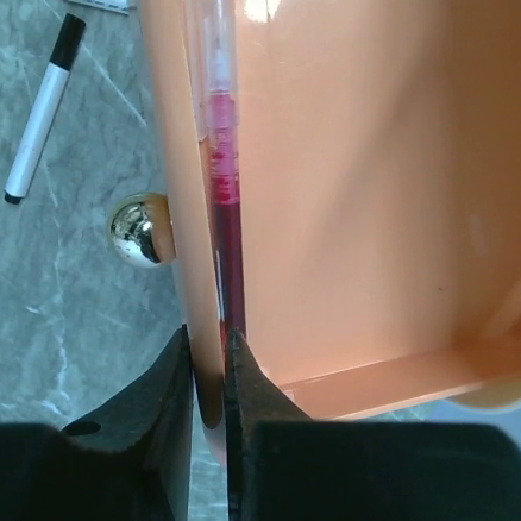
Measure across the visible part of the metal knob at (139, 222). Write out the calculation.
Physical size ≈ 2.3 cm
Endpoints: (135, 196), (146, 267)
Size in pixels = √((146 − 135)² + (267 − 196)²) = 72 px
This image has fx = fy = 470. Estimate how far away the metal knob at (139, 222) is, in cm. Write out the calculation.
Depth = focal length × physical size ÷ size in pixels = 470 × 2.3 ÷ 72 = 15.0 cm
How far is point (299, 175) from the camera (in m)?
0.181
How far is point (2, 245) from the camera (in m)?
0.327
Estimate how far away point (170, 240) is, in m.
0.145
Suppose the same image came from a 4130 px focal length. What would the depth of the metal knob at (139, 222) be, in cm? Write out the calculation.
Depth = focal length × physical size ÷ size in pixels = 4130 × 2.3 ÷ 72 = 131.9 cm
